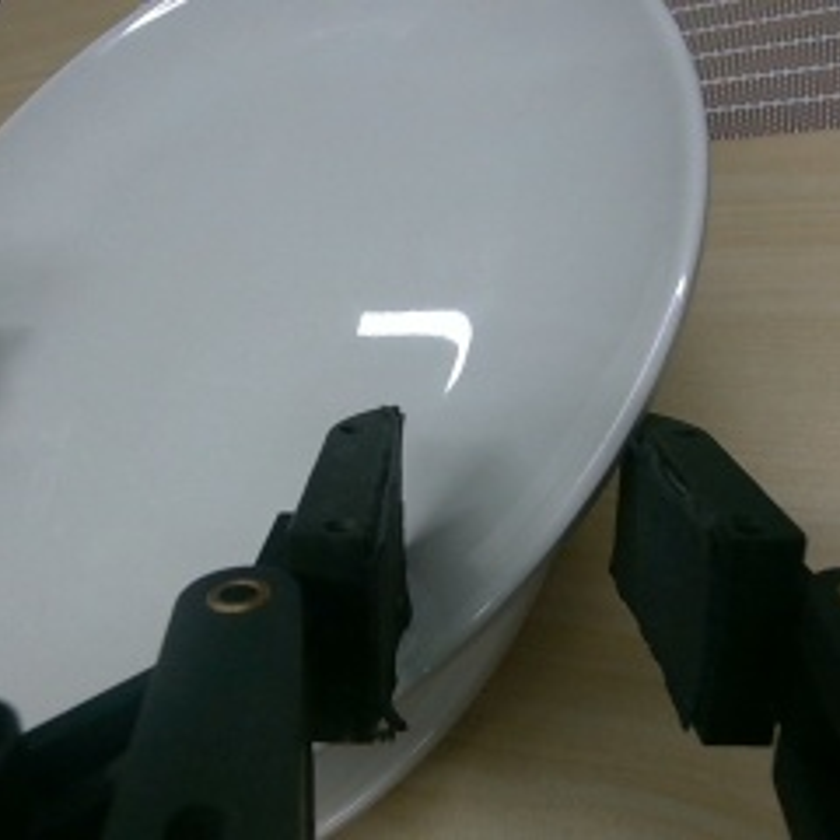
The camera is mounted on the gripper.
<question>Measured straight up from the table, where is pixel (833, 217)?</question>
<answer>It's 0.0 in up.</answer>
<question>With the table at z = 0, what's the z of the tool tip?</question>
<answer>The tips are 2.5 in up.</answer>
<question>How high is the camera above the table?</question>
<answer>It's 6.3 in up.</answer>
